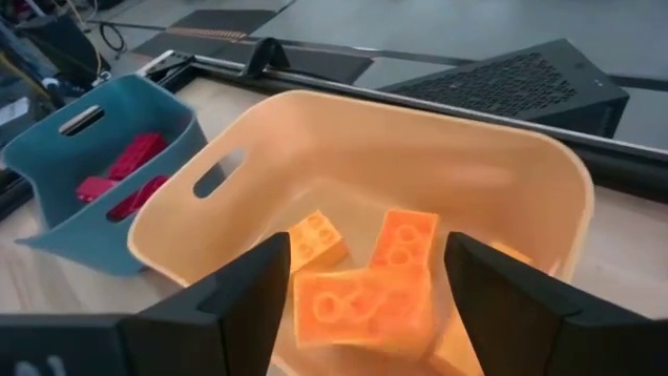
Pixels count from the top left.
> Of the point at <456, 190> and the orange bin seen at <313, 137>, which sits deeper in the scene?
The orange bin seen at <313, 137>
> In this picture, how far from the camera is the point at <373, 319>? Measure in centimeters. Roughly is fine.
16 cm
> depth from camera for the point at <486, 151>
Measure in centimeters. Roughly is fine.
17 cm
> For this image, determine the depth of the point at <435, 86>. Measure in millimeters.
795 mm
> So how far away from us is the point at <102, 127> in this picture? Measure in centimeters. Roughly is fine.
37 cm
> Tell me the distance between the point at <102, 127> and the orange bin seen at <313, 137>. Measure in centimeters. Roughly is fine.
27 cm
